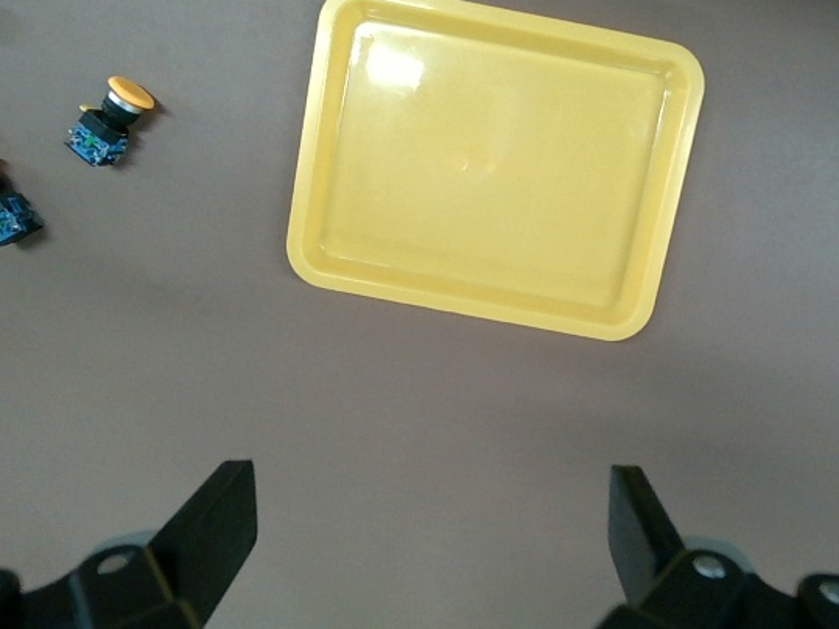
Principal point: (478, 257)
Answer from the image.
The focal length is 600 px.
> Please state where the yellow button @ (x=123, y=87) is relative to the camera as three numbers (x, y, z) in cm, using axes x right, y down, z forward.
-30.8, -14.7, 51.8
